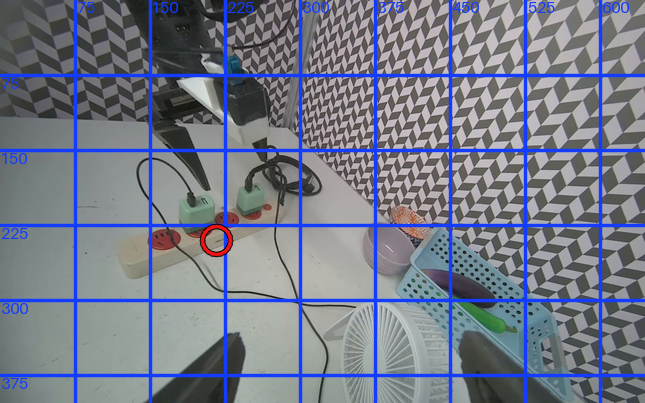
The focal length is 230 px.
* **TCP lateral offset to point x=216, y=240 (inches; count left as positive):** 7.9
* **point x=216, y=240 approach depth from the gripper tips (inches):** 9.7
